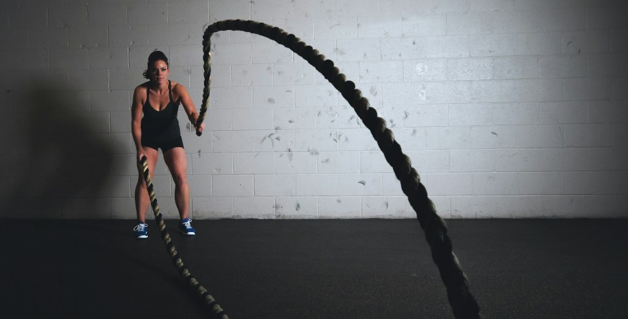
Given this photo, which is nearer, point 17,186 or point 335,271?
point 335,271

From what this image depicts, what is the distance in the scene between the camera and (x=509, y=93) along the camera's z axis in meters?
3.73

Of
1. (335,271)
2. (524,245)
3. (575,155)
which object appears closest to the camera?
(335,271)

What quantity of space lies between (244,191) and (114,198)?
1.20 meters

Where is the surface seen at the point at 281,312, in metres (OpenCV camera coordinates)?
(-0.12, 0.58, 1.67)

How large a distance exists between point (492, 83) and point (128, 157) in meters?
3.24

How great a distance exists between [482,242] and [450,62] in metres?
1.61

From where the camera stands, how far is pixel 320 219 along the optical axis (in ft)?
12.7

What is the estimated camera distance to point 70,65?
13.3 ft

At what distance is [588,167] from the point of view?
3.71m

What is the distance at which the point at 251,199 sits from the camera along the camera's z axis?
3934mm

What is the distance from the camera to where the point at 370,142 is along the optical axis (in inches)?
150

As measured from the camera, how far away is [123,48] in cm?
400

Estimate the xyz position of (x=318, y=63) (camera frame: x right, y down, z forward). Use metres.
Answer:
(0.01, -0.22, 1.05)

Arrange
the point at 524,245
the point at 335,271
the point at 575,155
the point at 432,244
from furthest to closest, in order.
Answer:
the point at 575,155
the point at 524,245
the point at 335,271
the point at 432,244

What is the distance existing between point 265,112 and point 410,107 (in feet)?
4.07

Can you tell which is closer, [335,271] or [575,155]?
[335,271]

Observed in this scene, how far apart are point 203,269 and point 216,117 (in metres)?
1.89

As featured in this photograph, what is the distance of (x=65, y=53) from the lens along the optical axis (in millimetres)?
4047

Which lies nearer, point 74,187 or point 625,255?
point 625,255

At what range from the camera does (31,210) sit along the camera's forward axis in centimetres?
411

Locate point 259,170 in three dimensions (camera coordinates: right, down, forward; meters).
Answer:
(-0.48, 0.09, 3.92)

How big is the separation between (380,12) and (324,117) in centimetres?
101
